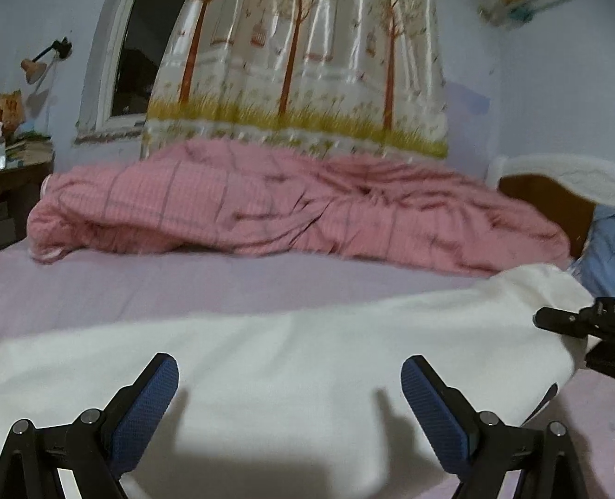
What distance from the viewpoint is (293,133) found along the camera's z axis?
107.8cm

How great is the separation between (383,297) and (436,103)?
1176 mm

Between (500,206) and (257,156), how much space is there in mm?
801

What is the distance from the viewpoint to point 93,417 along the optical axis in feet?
0.178

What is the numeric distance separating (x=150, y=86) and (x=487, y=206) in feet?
5.146

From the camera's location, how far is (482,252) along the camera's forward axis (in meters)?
0.627

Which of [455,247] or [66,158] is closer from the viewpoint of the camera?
[455,247]

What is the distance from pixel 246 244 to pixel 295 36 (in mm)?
1057

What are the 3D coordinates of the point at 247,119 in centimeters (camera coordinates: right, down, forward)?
(-24.0, -54.7, 108.4)

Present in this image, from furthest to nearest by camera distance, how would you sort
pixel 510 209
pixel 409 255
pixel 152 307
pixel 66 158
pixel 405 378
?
pixel 66 158
pixel 510 209
pixel 409 255
pixel 152 307
pixel 405 378

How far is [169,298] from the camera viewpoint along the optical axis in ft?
1.159

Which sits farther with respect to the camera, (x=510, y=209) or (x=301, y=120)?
(x=301, y=120)

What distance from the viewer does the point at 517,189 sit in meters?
1.171

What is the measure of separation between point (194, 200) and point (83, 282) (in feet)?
0.819

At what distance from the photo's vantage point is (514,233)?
752mm

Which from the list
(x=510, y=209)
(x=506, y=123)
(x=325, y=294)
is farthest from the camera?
(x=506, y=123)

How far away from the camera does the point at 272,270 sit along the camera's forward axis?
499 millimetres

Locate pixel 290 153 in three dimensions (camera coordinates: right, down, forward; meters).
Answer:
(-0.046, -0.288, 0.818)

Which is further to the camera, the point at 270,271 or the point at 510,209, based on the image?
the point at 510,209

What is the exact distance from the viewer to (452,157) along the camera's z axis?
129.4cm

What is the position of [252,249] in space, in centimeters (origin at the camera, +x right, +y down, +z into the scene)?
(-10.9, 0.0, 55.8)

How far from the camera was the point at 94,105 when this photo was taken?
100.6cm

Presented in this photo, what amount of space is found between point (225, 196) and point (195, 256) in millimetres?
131
